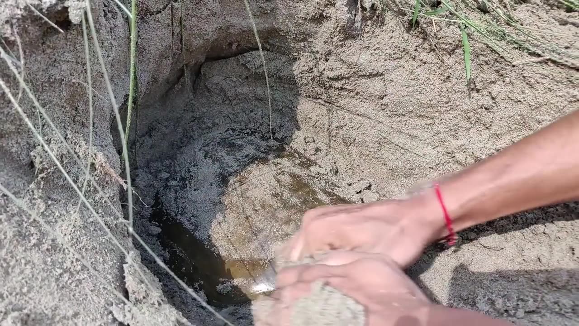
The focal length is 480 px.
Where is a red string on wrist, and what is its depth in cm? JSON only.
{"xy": [446, 218], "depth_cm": 45.5}
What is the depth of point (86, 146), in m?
0.426
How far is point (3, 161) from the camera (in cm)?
37.6
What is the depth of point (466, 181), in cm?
45.4
